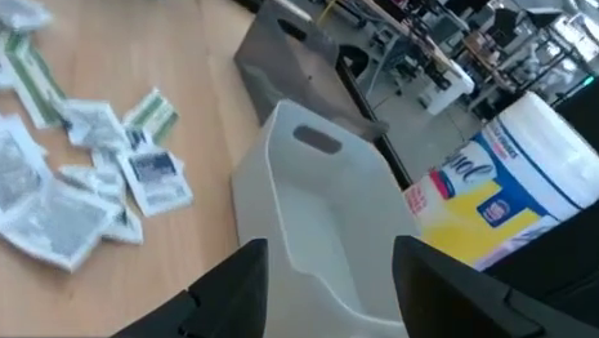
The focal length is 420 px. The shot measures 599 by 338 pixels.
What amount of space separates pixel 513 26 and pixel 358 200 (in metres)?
4.595

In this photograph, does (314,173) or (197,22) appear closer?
(314,173)

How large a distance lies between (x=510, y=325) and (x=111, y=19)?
0.447 m

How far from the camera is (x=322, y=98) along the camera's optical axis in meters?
0.422

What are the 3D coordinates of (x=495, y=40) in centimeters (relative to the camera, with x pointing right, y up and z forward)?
(200.3, 130.8, 434.4)

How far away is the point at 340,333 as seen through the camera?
24.8cm

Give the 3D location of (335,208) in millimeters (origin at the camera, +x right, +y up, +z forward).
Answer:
(37, -41, 437)

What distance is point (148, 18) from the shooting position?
1.526 feet

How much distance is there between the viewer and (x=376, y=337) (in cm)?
26.2

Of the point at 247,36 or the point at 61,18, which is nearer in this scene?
the point at 61,18

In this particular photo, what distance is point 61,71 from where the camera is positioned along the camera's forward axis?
1.049ft

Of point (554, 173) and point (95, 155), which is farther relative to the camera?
point (554, 173)

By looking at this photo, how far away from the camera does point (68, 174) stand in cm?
25.5

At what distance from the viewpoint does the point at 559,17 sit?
174.36 inches

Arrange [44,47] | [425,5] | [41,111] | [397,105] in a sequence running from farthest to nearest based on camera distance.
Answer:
[397,105] > [425,5] > [44,47] > [41,111]

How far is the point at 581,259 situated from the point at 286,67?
4.631ft

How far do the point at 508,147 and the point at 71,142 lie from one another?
0.333 m

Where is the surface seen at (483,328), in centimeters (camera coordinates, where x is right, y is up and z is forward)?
(2.9, -2.5, 6.5)

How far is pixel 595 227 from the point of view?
130.1 cm

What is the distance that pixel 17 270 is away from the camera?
0.206 m

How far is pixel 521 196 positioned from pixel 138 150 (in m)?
0.304

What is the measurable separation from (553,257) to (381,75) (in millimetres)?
2132

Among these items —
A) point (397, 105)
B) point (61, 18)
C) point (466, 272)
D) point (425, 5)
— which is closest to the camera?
point (466, 272)
